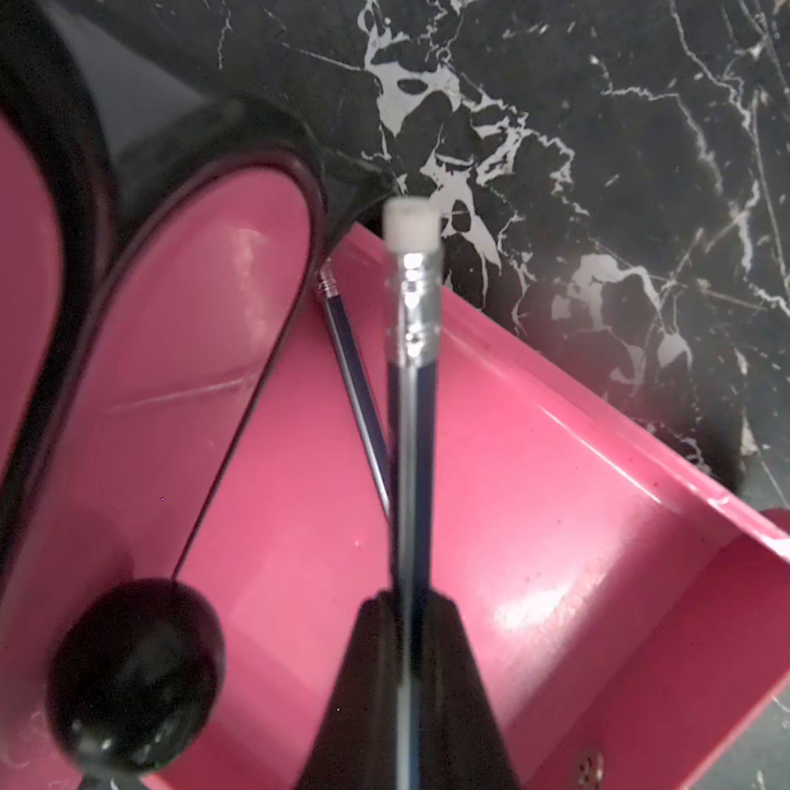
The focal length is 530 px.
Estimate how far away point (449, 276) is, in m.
0.174
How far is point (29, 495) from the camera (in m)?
0.070
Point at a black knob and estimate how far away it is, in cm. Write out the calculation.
Position in the image: (135, 679)
Endpoints: (73, 627), (199, 731)
Size in the image = √((199 - 73)² + (731 - 627)²) = 163 px
Actual size ≈ 2.9 cm
Distance = focal length · actual size / size in the image = 530 · 2.9 / 163 = 9.4 cm
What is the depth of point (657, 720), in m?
0.138
